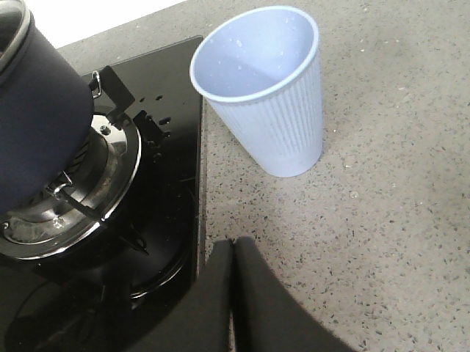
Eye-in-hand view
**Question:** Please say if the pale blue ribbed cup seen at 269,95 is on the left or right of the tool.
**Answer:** Right.

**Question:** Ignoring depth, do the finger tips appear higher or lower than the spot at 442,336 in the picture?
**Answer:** Higher.

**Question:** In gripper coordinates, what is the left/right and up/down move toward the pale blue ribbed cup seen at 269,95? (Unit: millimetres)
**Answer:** 19 millimetres to the right, 38 millimetres up.

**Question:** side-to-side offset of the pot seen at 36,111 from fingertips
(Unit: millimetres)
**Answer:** 138 millimetres to the left.

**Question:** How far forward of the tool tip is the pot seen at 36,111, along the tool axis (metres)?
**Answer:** 0.154 metres.

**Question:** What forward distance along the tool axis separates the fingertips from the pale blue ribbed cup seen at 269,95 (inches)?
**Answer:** 4.2 inches.

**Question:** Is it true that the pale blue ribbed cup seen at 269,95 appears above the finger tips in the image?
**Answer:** Yes.

